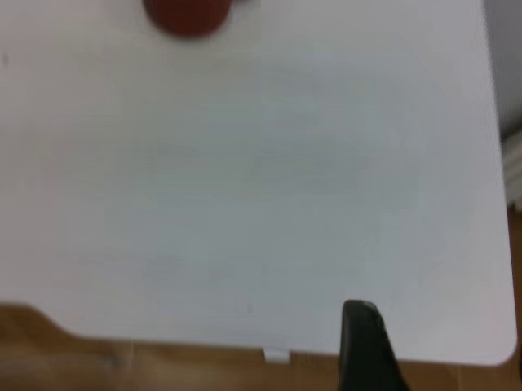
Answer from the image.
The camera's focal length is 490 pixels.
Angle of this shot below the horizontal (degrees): 71
